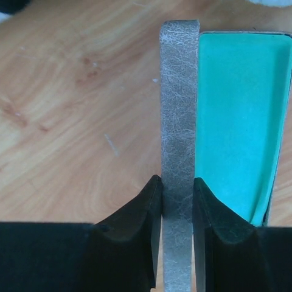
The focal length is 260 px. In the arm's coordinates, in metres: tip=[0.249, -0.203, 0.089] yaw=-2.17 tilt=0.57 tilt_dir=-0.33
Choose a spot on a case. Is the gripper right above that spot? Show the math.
Case: at (243, 109)
Spot straight below the gripper: (179, 181)
Error right in the image ≈ 0.037 m
Error up in the image ≈ 0.030 m
Image right, in the arm's axes = (cos(yaw), sin(yaw)) = (cos(-2.17), sin(-2.17)) = (-0.564, -0.826)
Image up, in the arm's axes = (-sin(yaw), cos(yaw)) = (0.826, -0.564)
Move = error right × image right + error up × image up = 0.037 × (-0.564, -0.826) + 0.030 × (0.826, -0.564) = (0.004, -0.047) m
New position = tip + move = (0.249, -0.203) + (0.004, -0.047) = (0.253, -0.250) m
Distance to move = √(0.004² + (-0.047)²) = 0.047 m
Lined up (within 0.02 m)? 0.047 ≥ 0.02, so no
